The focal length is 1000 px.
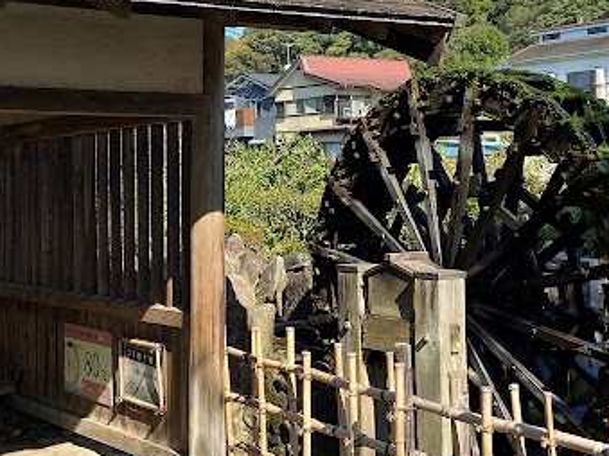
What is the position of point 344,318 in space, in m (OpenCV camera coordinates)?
(0.29, 0.68, 7.51)

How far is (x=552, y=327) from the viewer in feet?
31.8

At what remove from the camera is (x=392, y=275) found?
7.35m

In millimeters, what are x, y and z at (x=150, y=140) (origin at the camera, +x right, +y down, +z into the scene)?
(-1138, -641, 7252)

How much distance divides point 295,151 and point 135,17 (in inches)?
545

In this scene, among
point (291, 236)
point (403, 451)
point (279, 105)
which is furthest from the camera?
point (279, 105)

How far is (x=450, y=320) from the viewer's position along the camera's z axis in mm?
6629

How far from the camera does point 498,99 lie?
30.6 ft

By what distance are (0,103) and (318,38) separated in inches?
2765

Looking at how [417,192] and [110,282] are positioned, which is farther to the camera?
[417,192]

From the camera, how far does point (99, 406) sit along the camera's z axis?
7869 millimetres

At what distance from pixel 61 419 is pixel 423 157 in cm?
452

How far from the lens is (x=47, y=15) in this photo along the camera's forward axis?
19.1 ft

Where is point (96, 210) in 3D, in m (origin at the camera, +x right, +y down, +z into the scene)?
(-1.67, -0.14, 7.88)

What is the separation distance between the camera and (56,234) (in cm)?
836

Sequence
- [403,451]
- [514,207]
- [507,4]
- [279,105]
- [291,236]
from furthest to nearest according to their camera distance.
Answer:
1. [507,4]
2. [279,105]
3. [291,236]
4. [514,207]
5. [403,451]

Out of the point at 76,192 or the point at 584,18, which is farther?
the point at 584,18

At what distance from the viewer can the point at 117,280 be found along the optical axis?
7.60 metres

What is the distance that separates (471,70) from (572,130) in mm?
1381

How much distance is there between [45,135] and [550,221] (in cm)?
488

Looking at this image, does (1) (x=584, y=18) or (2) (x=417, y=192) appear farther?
(1) (x=584, y=18)

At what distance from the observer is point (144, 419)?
290 inches

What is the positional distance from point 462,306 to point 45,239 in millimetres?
3721
